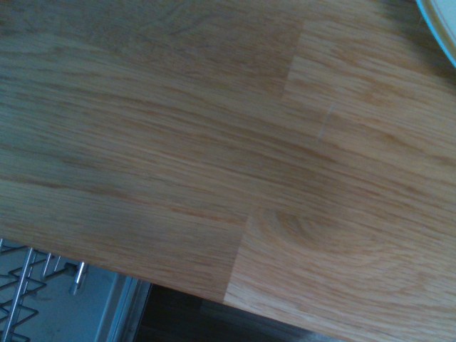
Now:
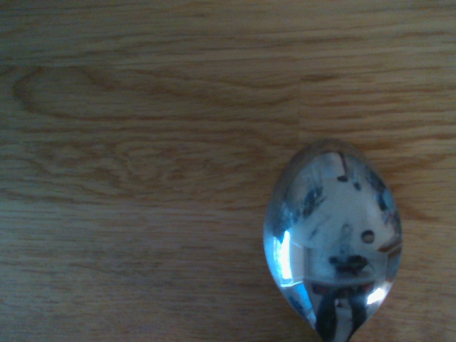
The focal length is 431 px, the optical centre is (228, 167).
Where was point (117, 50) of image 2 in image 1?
out of view
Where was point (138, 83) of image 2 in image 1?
out of view
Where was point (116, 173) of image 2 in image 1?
out of view
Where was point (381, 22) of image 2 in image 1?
out of view
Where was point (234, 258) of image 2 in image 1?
out of view
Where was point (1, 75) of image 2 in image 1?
out of view
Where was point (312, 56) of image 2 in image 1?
out of view
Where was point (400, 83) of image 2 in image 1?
out of view
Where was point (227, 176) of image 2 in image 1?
out of view
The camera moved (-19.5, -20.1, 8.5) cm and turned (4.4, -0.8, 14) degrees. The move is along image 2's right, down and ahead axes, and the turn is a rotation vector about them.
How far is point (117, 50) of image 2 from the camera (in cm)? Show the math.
Same point in image 1: out of view, so can't triangulate
Depth by eye ~ 17.3 cm
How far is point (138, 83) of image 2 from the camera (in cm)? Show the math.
Same point in image 1: out of view, so can't triangulate
Depth by eye ~ 17.2 cm
